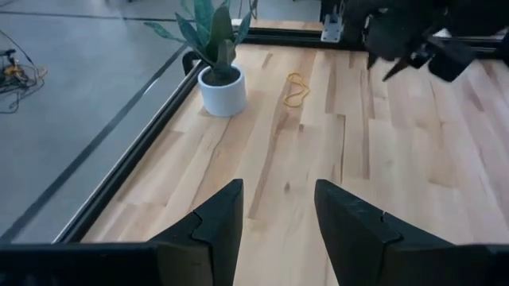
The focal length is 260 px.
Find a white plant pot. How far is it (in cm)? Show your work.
Pixel: (225, 99)
Edges: (201, 93), (245, 89)
Size in the image = sqrt((245 - 201)^2 + (93 - 89)^2) = 44 px
Real size: about 7.8 cm
Distance = focal length * real size / size in the image = 260 * 7.8 / 44 = 46.1 cm
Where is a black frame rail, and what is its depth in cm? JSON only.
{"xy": [262, 36], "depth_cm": 62.4}
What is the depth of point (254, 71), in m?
0.544
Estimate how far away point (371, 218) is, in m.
0.070
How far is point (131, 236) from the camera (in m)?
0.347
